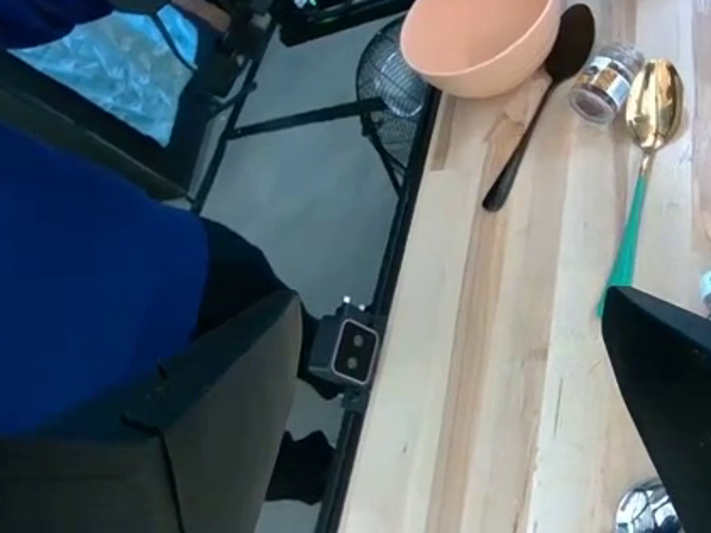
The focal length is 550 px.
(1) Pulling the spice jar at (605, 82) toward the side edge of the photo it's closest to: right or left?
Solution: right
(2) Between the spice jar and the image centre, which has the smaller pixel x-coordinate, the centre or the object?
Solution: the centre
